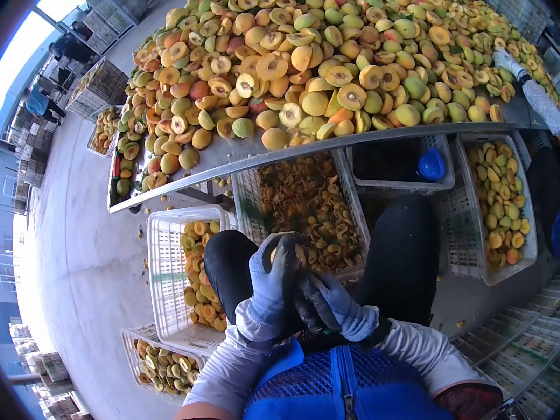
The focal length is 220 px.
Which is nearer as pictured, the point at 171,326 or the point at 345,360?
the point at 345,360

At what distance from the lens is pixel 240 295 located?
429 mm

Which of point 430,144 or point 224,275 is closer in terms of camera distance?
point 224,275

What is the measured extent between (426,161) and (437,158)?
0.135 feet

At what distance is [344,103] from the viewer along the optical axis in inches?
15.99

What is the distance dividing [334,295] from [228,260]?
0.260m

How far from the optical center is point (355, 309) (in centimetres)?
26.6

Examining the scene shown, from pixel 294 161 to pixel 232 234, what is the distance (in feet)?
1.748

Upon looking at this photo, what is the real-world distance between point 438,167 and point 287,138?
1.523 feet

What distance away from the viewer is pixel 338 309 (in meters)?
0.255

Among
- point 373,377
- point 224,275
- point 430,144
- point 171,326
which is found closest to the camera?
point 373,377

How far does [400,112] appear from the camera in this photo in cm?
39.8

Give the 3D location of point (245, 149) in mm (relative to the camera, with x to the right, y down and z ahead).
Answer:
(-88, -156, 535)

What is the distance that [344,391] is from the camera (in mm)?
174

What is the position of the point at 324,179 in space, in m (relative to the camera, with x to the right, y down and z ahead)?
(0.175, -0.123, 0.832)

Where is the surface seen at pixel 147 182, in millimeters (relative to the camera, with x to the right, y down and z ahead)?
(-397, -82, 553)

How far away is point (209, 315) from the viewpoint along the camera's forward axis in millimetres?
836

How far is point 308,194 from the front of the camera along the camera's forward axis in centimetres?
81.1

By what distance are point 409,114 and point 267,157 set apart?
0.338 metres

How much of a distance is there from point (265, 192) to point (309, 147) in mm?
457

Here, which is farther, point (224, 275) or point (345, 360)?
point (224, 275)

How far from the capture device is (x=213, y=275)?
0.442m

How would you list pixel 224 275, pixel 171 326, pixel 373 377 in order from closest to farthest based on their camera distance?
1. pixel 373 377
2. pixel 224 275
3. pixel 171 326
